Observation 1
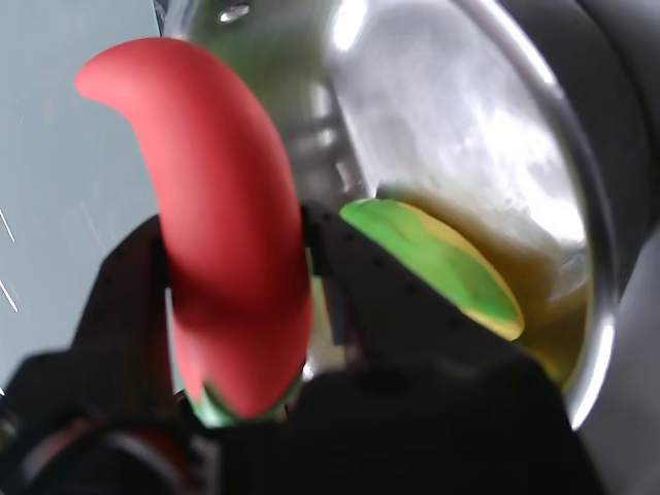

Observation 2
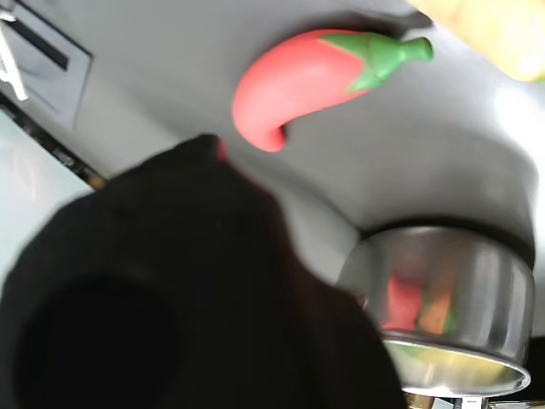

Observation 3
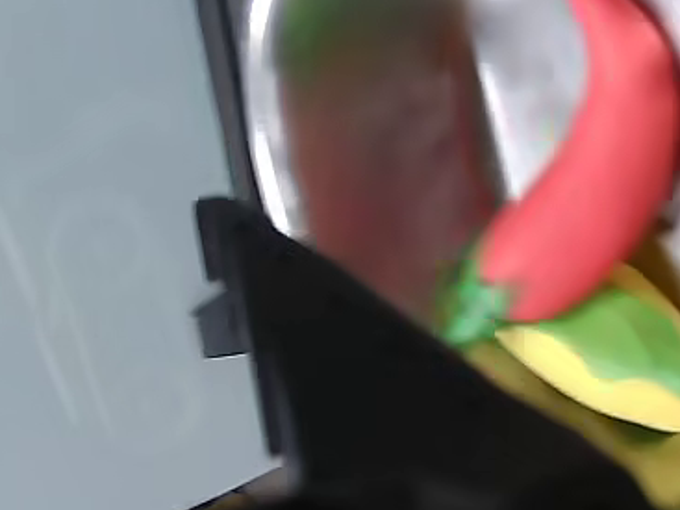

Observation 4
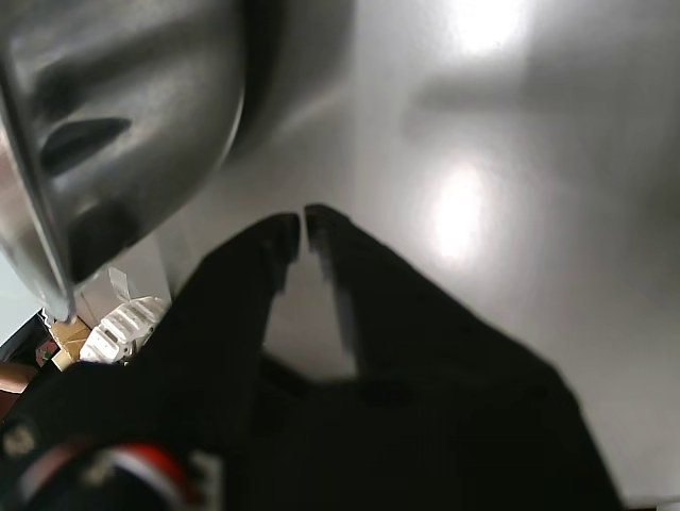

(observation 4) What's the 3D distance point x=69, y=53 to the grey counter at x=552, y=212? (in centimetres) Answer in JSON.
{"value_cm": 14.5}
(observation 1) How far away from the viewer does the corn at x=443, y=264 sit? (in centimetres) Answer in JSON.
{"value_cm": 20.5}
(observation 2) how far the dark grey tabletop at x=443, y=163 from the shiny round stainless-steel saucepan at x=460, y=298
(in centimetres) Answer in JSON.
{"value_cm": 8.7}
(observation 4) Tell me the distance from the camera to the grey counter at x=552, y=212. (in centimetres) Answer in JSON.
{"value_cm": 13.2}
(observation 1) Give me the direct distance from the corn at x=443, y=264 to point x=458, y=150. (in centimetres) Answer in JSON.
{"value_cm": 5.6}
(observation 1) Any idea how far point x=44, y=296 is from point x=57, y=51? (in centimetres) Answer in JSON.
{"value_cm": 24.2}
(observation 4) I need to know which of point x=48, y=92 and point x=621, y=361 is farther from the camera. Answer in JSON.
{"value": "point x=621, y=361"}
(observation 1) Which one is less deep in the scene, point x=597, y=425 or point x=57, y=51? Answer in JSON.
{"value": "point x=597, y=425"}
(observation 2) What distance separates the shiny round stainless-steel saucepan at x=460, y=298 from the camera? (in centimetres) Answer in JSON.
{"value_cm": 19.9}
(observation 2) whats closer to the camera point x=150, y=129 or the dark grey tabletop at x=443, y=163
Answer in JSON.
{"value": "dark grey tabletop at x=443, y=163"}
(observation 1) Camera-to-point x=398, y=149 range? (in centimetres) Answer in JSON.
{"value_cm": 23.2}
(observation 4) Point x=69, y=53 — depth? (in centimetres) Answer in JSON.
{"value_cm": 8.5}
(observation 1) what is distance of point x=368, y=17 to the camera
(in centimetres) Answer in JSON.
{"value_cm": 18.9}
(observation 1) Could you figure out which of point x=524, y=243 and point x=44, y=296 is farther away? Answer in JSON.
{"value": "point x=44, y=296"}
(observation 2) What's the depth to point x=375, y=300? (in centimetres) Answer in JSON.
{"value_cm": 23.2}
